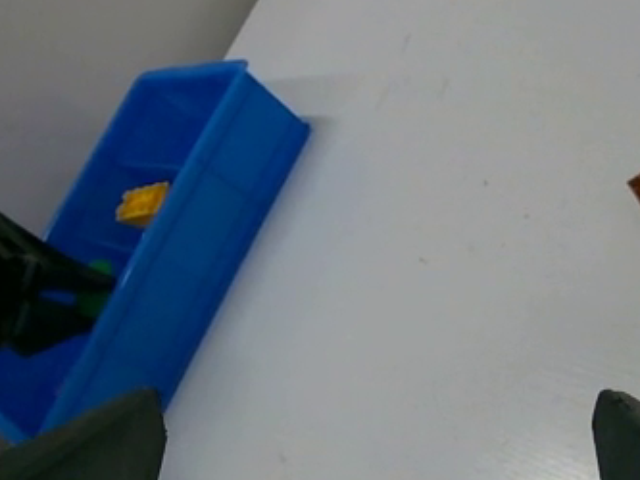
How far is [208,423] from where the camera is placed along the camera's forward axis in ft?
1.856

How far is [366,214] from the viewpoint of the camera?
564mm

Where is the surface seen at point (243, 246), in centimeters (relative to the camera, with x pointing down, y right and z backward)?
(0.7, -6.3, -64.4)

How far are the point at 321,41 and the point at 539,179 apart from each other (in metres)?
0.349

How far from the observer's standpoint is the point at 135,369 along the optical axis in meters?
0.591

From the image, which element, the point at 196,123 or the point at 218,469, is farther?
the point at 196,123

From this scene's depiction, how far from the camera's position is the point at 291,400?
1.691ft

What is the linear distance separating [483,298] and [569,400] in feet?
0.304

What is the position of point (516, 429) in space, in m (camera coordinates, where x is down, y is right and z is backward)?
(0.099, 0.103, -0.382)

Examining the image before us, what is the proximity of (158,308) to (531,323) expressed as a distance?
0.306m

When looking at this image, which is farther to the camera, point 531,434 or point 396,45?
point 396,45

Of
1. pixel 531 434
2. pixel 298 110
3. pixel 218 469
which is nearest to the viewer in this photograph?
pixel 531 434

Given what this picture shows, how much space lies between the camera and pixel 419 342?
461 millimetres

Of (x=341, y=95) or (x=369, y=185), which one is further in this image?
(x=341, y=95)

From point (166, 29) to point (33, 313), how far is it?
1.432ft

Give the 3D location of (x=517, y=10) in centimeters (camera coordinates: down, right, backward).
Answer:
(-17.0, 14.7, -56.4)

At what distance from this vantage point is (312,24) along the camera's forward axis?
0.779 m

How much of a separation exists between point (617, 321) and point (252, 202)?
349 millimetres

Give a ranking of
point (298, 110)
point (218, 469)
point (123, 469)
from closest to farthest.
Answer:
point (123, 469), point (218, 469), point (298, 110)

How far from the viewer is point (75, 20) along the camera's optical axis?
85.0 cm

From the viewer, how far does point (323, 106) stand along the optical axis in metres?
0.682

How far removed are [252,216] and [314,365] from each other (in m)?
0.175

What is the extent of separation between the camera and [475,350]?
42.8cm
